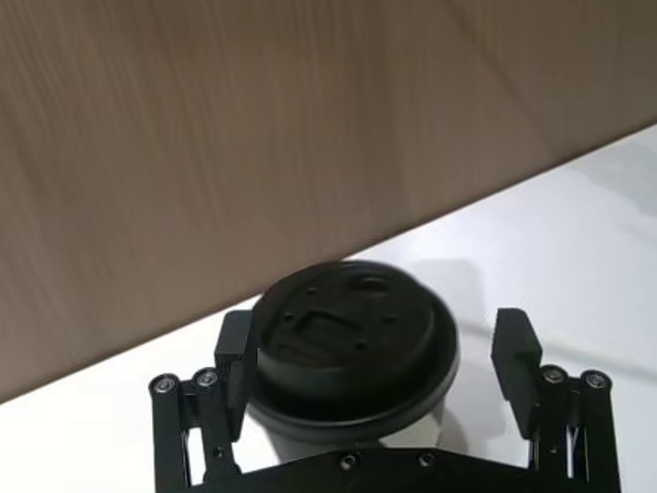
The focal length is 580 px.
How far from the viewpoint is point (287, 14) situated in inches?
13.78

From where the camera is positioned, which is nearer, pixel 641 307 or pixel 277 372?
pixel 277 372

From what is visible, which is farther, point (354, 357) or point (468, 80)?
point (468, 80)

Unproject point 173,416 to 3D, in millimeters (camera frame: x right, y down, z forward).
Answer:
(-40, 44, 157)

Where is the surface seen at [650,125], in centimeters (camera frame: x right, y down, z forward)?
(33.0, -12.4, 57.2)

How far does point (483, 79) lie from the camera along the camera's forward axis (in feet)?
1.457

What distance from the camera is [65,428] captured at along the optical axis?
0.349 m

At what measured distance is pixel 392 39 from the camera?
1.284ft

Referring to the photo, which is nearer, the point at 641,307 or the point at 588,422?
the point at 588,422

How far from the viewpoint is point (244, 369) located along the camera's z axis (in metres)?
0.170

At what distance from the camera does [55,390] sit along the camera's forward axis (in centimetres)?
37.8

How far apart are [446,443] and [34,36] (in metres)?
0.293

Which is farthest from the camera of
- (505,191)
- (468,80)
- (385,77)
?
(505,191)

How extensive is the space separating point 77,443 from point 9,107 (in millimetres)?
187

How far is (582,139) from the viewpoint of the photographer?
532mm

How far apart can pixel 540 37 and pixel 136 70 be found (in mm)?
315

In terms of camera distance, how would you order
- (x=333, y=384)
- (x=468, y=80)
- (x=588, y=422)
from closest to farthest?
(x=588, y=422)
(x=333, y=384)
(x=468, y=80)

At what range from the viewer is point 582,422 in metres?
0.148

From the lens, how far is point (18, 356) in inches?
14.40

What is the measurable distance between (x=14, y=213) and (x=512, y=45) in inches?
14.47

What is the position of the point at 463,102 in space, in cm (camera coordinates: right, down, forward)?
(10.6, -11.2, 44.6)

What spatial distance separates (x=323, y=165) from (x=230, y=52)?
0.104 m

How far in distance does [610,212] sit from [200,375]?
0.389 m
